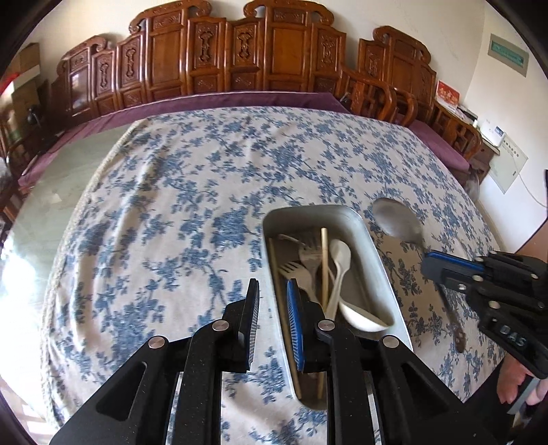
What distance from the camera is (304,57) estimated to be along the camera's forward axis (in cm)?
89.1

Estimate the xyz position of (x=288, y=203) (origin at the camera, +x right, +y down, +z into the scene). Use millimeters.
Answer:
(23, -45, 318)

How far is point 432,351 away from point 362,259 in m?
0.172

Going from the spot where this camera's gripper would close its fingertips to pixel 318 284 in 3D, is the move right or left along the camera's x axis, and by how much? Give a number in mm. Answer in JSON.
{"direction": "right", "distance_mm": 51}

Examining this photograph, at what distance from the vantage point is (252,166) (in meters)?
0.364

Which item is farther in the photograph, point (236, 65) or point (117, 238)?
point (236, 65)

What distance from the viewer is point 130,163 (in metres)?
0.363

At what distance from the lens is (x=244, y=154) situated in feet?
1.275

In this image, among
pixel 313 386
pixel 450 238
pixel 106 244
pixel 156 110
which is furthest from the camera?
pixel 156 110

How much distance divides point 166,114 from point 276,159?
16.31 inches

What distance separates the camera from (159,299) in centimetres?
21.3

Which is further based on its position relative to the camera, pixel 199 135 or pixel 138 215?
pixel 199 135

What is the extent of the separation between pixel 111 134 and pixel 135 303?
0.571m

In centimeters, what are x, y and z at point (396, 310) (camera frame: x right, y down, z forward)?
(12.3, 7.8, 17.6)

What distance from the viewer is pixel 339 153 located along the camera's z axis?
0.424m

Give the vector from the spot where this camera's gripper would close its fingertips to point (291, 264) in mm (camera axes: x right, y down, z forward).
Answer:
(21, 2, 115)

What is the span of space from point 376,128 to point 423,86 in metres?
1.142

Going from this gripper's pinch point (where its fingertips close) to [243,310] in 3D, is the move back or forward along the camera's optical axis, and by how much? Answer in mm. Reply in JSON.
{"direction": "back", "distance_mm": 37}

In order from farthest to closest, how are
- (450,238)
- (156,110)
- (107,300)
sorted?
(156,110)
(450,238)
(107,300)

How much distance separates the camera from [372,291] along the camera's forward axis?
0.220m

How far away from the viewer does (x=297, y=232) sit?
10.61 inches

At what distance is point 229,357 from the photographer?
0.068m

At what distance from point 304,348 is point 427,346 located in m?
0.252

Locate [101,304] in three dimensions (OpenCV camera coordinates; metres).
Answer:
(-0.223, 0.092, 0.193)

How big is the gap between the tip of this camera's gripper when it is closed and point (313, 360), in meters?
0.068

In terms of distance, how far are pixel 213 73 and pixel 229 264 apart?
118.1 centimetres

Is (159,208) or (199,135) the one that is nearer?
(159,208)
